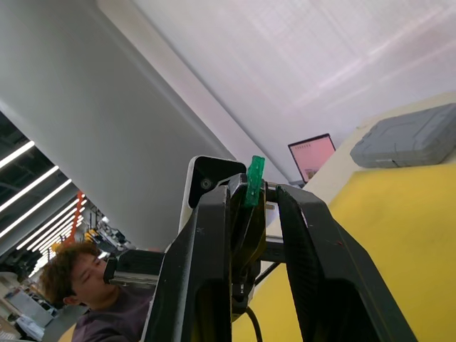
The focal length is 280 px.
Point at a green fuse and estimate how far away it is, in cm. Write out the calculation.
Position in the image: (257, 167)
Edges: (249, 207), (257, 156)
Size in pixels = sqrt((257 - 249)^2 + (207 - 156)^2) = 52 px
Real size: about 1.8 cm
Distance from the camera = focal length * real size / size in pixels = 280 * 1.8 / 52 = 9.7 cm
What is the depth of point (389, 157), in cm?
52.1
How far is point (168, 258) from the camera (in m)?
0.07
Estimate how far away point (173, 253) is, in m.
0.07
